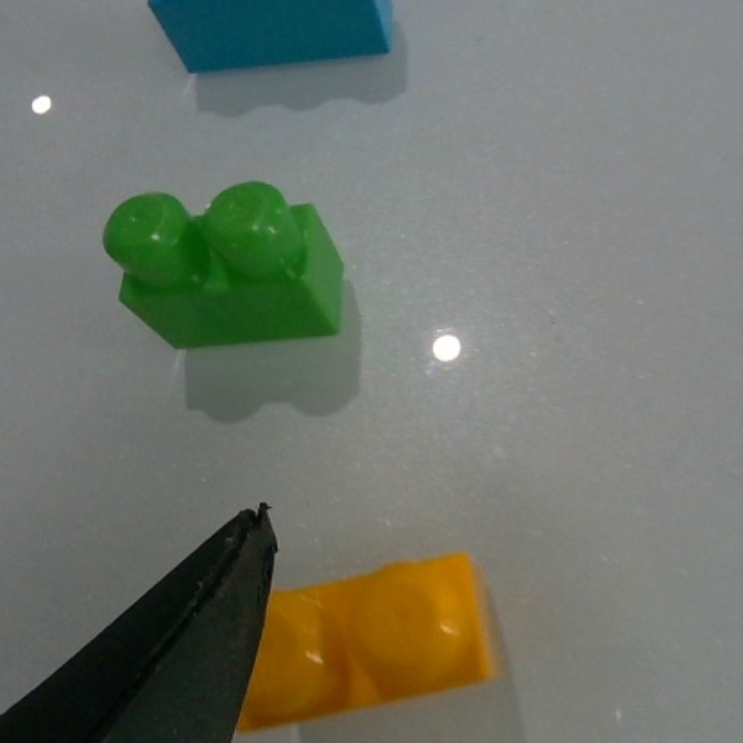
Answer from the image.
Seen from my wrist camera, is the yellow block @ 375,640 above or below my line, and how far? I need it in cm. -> Down by 7.1 centimeters.
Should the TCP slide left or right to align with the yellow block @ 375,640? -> Left.
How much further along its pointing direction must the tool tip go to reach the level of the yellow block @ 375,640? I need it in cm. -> About 3.1 centimeters.
